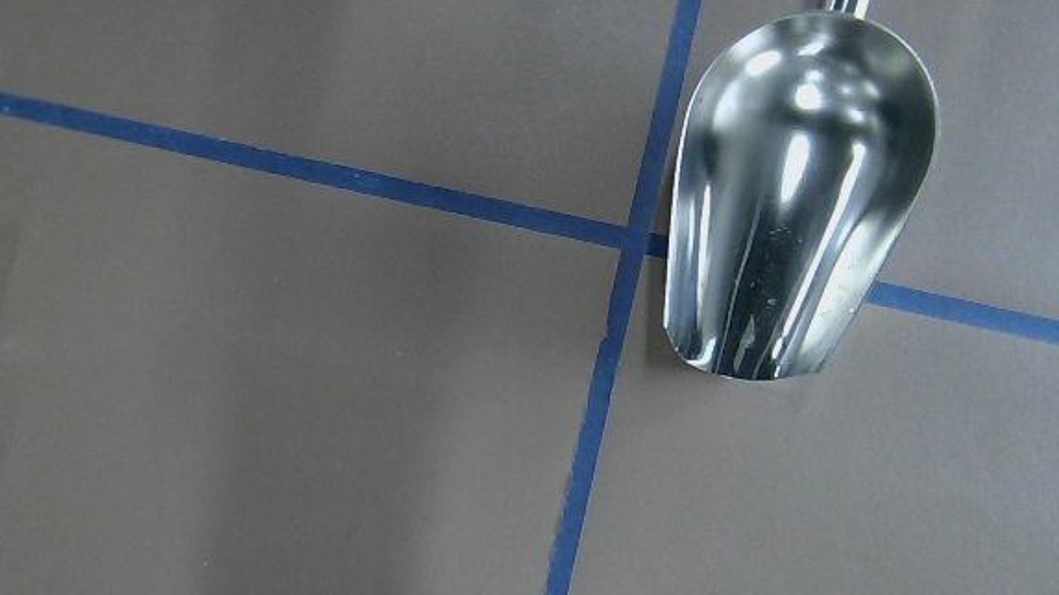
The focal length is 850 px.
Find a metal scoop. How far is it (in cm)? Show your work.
Pixel: (810, 117)
Endpoints: (700, 85), (921, 178)
Span in pixels = sqrt((921 - 700)**2 + (178 - 85)**2) = 240 px
True span ~ 9.3 cm
Depth = focal length * true span / span in pixels = 850 * 9.3 / 240 = 32.9 cm
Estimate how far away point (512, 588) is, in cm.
37.0
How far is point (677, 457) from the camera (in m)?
0.369
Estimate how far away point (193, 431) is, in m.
0.377
